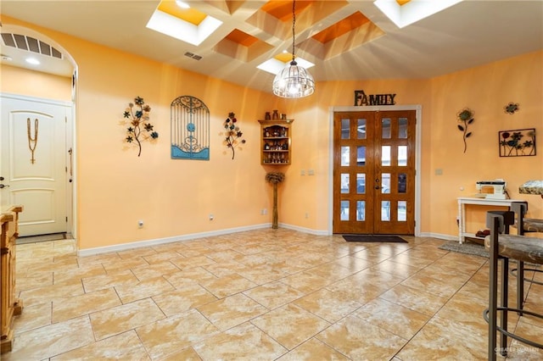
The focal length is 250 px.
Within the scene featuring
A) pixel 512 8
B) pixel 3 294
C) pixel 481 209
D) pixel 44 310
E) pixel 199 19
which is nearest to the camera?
pixel 3 294

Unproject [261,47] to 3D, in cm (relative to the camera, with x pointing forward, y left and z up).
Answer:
(386, 15, 208)

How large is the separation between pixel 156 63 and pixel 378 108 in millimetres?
4085

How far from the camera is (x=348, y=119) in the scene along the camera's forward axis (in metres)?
4.95

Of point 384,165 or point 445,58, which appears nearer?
point 445,58

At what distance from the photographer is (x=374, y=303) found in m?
2.26

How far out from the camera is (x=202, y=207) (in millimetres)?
4684

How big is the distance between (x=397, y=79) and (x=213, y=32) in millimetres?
3508

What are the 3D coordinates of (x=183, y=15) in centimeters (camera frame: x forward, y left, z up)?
(339, 120, 225)

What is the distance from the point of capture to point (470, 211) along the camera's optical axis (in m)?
4.30

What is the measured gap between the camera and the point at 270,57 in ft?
12.8

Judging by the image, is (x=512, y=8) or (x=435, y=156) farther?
(x=435, y=156)

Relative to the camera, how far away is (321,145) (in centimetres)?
500

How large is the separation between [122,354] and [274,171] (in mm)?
4398

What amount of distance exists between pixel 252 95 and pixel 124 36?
2.54m

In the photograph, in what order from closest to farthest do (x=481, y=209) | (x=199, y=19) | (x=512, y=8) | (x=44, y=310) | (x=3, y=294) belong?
(x=3, y=294), (x=44, y=310), (x=512, y=8), (x=199, y=19), (x=481, y=209)

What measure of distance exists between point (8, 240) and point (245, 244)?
2.90 metres

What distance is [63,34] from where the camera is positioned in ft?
10.8

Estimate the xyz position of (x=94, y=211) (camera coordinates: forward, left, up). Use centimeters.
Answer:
(360, 256, -45)

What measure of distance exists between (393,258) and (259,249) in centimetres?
197

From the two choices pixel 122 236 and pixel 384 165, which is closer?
pixel 122 236

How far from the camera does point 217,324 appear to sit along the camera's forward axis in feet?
6.36

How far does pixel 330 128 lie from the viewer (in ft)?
16.3
